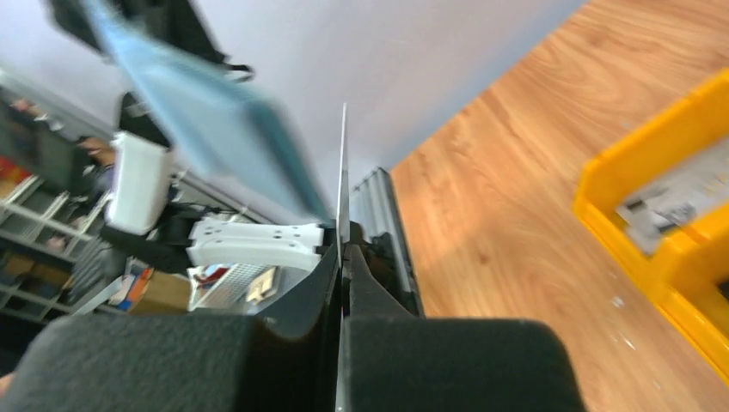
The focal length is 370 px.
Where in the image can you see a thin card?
(344,164)

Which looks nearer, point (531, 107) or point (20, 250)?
point (531, 107)

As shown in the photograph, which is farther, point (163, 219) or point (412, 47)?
point (412, 47)

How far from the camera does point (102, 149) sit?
0.752 metres

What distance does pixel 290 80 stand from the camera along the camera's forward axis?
0.720 meters

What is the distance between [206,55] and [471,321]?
294mm

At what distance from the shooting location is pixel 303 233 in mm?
563

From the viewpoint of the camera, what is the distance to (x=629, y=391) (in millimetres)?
327

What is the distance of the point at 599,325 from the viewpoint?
0.370 m

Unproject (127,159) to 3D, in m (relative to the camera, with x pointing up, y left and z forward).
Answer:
(0.051, 0.265, 0.416)

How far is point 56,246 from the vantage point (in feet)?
12.205

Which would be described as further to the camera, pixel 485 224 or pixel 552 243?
pixel 485 224

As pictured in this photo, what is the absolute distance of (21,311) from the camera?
3.790m

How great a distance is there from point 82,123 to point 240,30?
14.46 inches

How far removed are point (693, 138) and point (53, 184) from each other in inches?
42.45

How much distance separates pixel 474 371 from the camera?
0.101 feet

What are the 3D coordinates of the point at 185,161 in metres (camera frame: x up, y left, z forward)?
(0.091, 0.378, 0.792)

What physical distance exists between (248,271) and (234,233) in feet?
1.591
